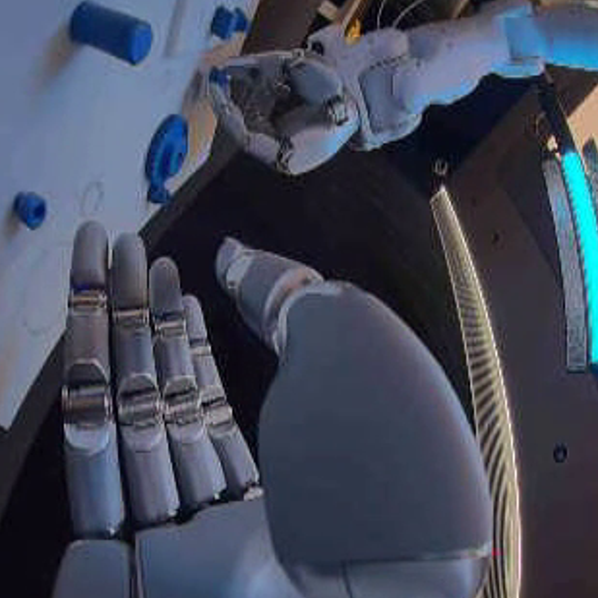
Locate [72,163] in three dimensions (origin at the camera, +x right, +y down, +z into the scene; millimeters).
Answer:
(-138, -75, 120)

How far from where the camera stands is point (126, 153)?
18.0cm

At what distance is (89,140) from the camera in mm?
128

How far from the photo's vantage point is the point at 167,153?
0.23 metres

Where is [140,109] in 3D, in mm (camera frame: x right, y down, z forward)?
(-121, -127, 168)

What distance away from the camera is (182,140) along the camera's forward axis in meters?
0.25

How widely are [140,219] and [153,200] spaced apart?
3.0cm

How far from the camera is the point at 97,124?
0.13 meters

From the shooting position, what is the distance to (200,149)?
362mm

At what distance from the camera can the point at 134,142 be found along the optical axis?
18.4 cm

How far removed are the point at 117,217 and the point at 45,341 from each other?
0.370 ft

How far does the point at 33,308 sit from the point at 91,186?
84 mm

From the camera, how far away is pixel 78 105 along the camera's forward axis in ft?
0.34

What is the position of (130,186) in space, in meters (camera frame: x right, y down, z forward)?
(-0.156, -0.091, 0.211)

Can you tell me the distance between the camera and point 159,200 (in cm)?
25.7
